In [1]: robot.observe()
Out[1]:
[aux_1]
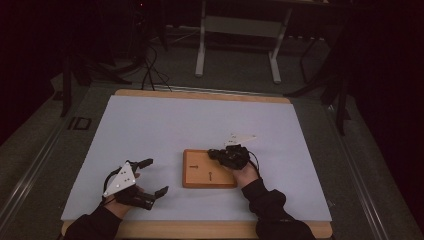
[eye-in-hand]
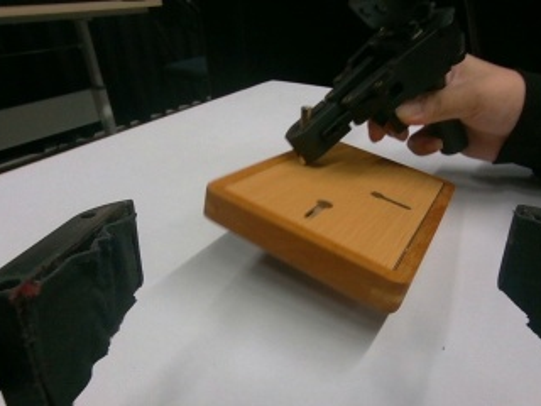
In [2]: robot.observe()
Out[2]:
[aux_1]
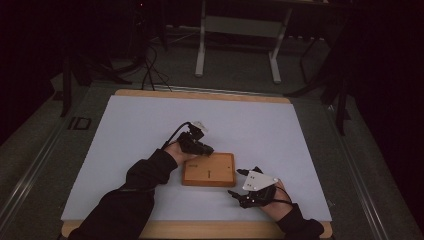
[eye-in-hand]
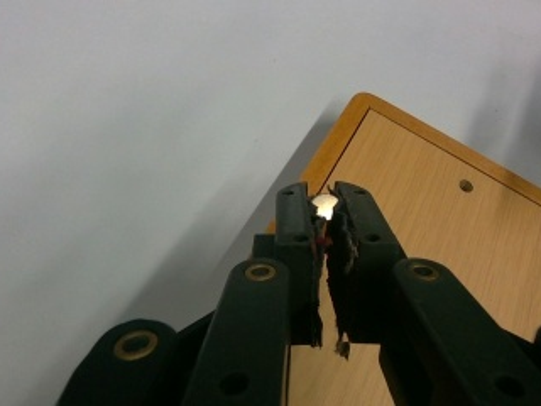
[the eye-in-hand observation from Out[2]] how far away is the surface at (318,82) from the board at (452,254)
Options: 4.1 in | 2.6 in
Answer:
4.1 in
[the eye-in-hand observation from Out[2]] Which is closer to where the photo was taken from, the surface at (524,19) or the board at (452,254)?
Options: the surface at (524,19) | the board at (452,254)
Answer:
the board at (452,254)
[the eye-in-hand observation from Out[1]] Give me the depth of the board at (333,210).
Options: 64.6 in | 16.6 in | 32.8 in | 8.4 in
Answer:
8.4 in
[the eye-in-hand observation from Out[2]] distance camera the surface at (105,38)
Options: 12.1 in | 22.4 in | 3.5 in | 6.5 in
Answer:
6.5 in
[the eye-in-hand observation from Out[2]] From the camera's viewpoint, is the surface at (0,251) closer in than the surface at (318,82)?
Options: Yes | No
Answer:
Yes
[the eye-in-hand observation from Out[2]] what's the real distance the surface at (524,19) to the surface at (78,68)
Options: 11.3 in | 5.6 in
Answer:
11.3 in
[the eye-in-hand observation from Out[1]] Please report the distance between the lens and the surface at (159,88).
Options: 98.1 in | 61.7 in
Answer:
98.1 in
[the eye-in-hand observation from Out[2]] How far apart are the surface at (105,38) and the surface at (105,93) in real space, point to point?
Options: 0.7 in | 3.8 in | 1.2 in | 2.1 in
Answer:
1.2 in
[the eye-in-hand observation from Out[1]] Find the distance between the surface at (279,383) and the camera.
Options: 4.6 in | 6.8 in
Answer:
6.8 in
